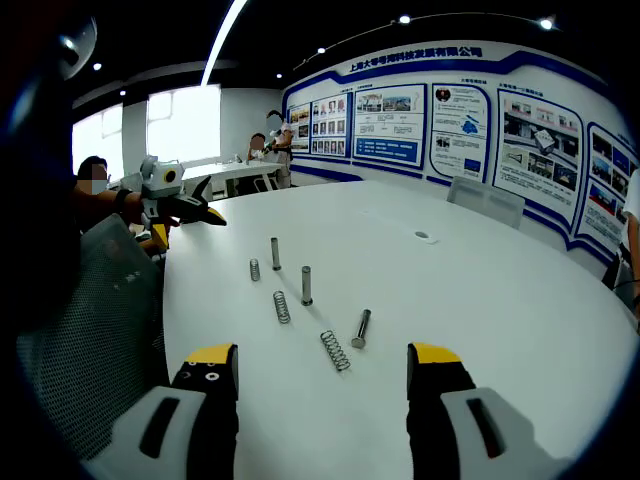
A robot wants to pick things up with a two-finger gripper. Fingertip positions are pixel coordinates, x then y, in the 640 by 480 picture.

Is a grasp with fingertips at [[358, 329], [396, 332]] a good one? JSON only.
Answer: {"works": false, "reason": "misses"}

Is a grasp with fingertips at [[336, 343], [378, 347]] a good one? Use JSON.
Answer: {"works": true}

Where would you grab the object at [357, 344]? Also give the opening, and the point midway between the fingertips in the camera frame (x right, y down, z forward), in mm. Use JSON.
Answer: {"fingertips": [[344, 342], [371, 348]], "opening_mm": 33, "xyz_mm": [39, 114, 222]}

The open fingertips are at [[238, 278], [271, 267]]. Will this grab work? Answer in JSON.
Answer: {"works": false, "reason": "blocked"}

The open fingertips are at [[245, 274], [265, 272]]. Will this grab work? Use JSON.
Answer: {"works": true}

